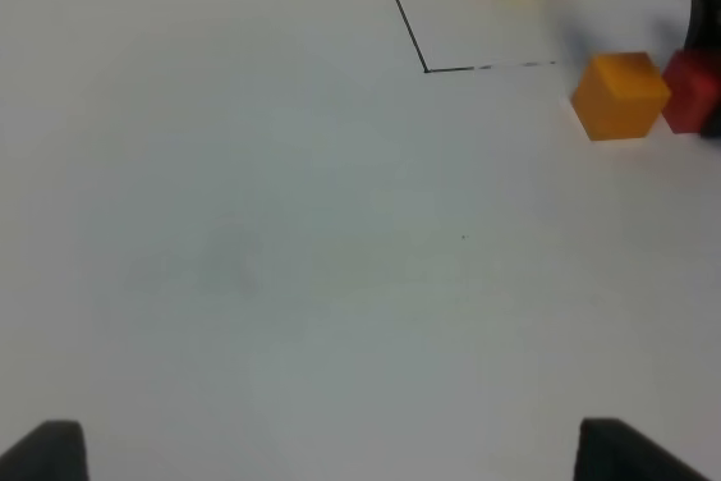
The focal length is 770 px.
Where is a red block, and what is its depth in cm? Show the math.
Pixel: (693, 70)
Opposite edges: (691, 50), (691, 132)
Apparent span = 132 − 50 = 82 px
True span ≈ 5.3 cm
Distance = focal length × true span / apparent span = 770 × 5.3 / 82 = 49.8 cm
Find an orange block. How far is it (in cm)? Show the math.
Pixel: (623, 94)
Opposite edges: (571, 99), (668, 93)
Apparent span = √((668 − 571)² + (99 − 93)²) = 97 px
True span ≈ 6.1 cm
Distance = focal length × true span / apparent span = 770 × 6.1 / 97 = 48.4 cm
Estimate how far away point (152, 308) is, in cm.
40.3
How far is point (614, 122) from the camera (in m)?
0.498
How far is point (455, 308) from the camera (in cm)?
42.0
